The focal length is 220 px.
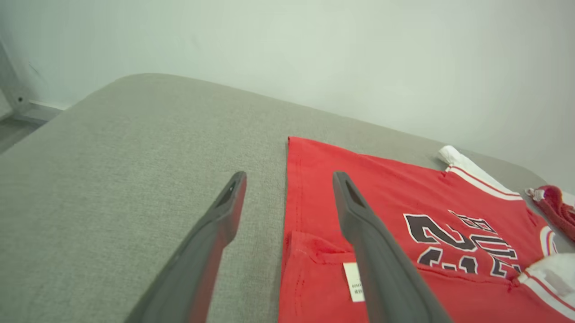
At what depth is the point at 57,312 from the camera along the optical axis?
13.1cm

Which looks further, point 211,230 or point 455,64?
point 455,64

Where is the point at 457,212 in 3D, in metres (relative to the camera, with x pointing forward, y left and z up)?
(0.286, -0.232, -0.077)

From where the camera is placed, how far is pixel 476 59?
52.5cm

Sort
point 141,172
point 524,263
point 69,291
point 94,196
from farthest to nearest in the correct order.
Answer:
point 524,263, point 141,172, point 94,196, point 69,291

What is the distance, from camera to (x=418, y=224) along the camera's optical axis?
246mm

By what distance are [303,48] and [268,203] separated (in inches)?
16.88

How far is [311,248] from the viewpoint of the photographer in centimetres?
18.5

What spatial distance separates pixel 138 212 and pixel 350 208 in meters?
0.189

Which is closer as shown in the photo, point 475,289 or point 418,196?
point 475,289

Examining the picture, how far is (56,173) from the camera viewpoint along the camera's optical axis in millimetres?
199

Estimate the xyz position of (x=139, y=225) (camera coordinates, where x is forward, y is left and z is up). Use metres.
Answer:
(0.181, 0.122, -0.059)

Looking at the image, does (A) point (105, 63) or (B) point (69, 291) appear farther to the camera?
(A) point (105, 63)

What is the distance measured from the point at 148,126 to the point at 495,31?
747mm

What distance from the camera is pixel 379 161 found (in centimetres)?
31.7

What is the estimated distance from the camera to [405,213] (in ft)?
0.833

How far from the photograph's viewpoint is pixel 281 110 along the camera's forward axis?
384mm

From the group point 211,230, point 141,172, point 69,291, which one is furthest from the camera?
point 141,172

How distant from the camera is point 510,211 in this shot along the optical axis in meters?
0.313

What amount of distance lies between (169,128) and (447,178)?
40.7 centimetres

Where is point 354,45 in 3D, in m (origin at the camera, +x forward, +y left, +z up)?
(0.513, -0.163, 0.261)

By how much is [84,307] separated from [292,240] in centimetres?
15.0

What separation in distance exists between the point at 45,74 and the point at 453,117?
1.148m
